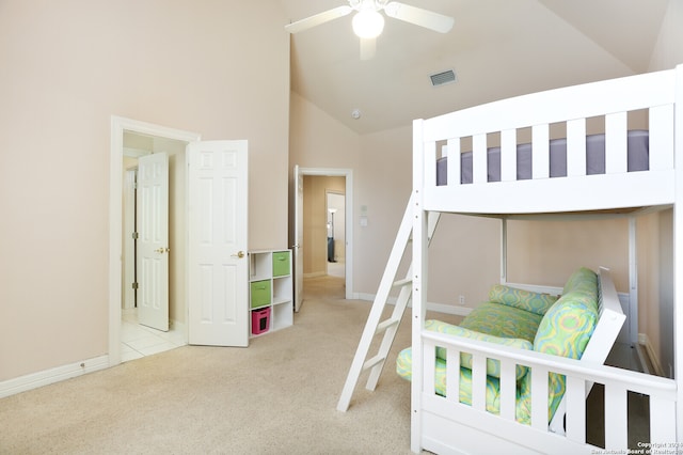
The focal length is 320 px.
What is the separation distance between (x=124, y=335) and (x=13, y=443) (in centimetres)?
178

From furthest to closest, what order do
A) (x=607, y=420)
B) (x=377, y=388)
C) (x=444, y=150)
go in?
1. (x=377, y=388)
2. (x=444, y=150)
3. (x=607, y=420)

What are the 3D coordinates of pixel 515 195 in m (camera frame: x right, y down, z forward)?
(0.70, -0.13, 1.31)

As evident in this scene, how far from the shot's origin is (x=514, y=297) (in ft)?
9.06

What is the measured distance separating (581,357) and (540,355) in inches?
6.4

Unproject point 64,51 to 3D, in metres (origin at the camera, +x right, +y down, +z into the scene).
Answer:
(-2.05, -1.30, 2.41)

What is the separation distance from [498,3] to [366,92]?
185 cm

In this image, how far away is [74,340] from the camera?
247cm

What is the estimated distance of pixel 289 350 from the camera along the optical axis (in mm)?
3021

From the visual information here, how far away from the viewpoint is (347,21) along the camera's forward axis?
3.59 m

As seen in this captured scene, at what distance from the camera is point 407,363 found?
1723 millimetres

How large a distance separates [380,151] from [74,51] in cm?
369

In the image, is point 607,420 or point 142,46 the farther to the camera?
point 142,46

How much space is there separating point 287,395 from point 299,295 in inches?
94.2

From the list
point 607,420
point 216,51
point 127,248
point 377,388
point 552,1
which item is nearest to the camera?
point 607,420

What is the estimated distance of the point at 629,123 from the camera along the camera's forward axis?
3.14 m

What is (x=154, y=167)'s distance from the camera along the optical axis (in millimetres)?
3631

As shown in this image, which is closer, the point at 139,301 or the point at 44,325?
the point at 44,325

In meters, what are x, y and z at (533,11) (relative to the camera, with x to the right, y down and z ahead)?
(1.68, -1.90, 2.86)

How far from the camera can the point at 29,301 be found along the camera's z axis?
2.28 meters

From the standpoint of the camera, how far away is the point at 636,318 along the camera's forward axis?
2484mm

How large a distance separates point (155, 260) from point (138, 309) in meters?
0.89

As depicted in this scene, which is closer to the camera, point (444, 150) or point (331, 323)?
point (444, 150)
